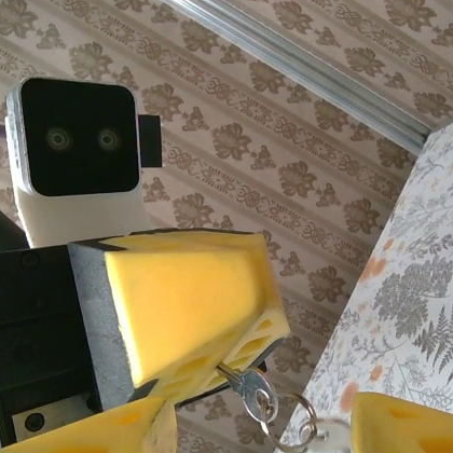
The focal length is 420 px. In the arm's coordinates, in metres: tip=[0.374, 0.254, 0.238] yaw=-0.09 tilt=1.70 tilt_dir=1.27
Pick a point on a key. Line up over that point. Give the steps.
Key: at (245, 378)
Going straight down, the gripper lands: right of the image
Gap right in the image ≈ -0.014 m
Gap up in the image ≈ 0.042 m
Image right, in the arm's axes = (cos(yaw), sin(yaw)) = (cos(-0.09), sin(-0.09)) = (0.996, -0.090)
Image up, in the arm's axes = (-sin(yaw), cos(yaw)) = (0.090, 0.996)
Move = gap right × image right + gap up × image up = -0.014 × (0.996, -0.090) + 0.042 × (0.090, 0.996) = (-0.010, 0.043) m
Goal = tip + move = (0.374, 0.254) + (-0.010, 0.043) = (0.364, 0.297) m
Length of the move = √((-0.010)² + 0.043²) = 0.044 m
Lined up to begin with (within 0.02 m)? 0.044 ≥ 0.02, so no
